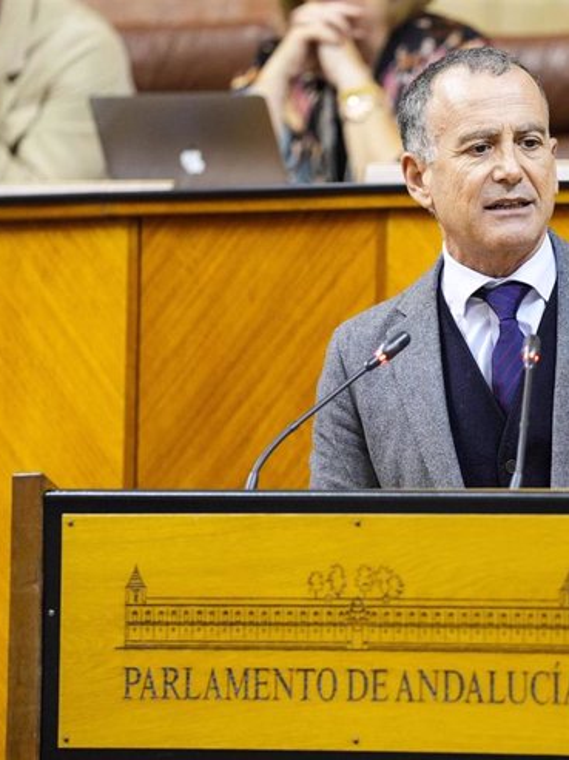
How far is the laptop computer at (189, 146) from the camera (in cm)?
719.5
